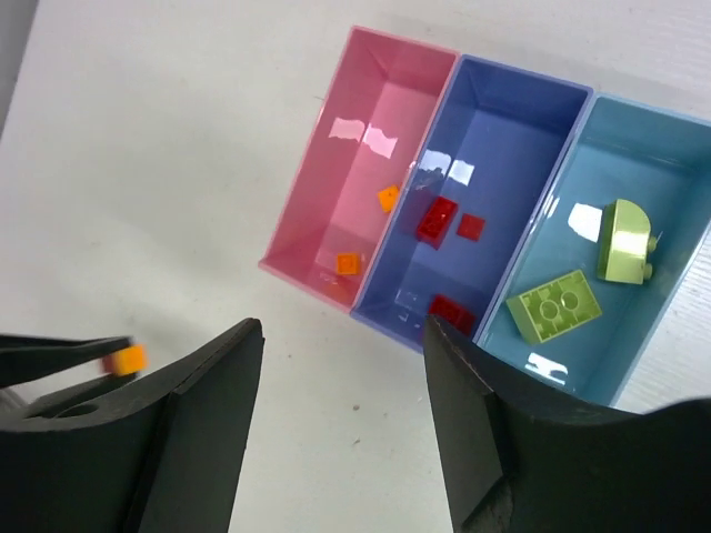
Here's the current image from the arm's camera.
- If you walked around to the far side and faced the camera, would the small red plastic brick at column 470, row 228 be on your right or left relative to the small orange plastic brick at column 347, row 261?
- left
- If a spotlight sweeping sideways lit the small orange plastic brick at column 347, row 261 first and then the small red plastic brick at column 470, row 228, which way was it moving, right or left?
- right
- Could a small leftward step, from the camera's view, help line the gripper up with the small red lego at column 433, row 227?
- no
